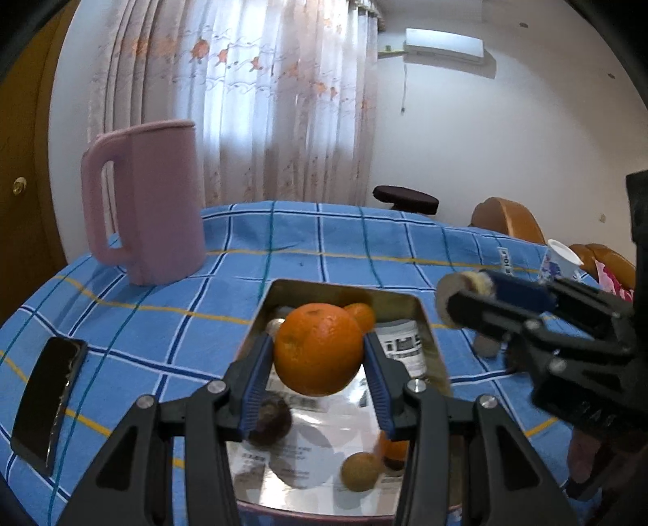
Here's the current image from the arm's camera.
<question>i need the depth for the pink jug seen at (146, 202)
In centimetres, please. A rough figure will do. Number only.</question>
<answer>24</answer>
<question>Which one is more distant from the lens: the orange seen at (318, 348) or the open tin seen at (421, 319)?</question>
<answer>open tin</answer>
<question>Tell me how far into the scene the point at (288, 367) sits, measured from the camera. In centimetres, please. A rough figure will do. Number only.</question>
<answer>10</answer>
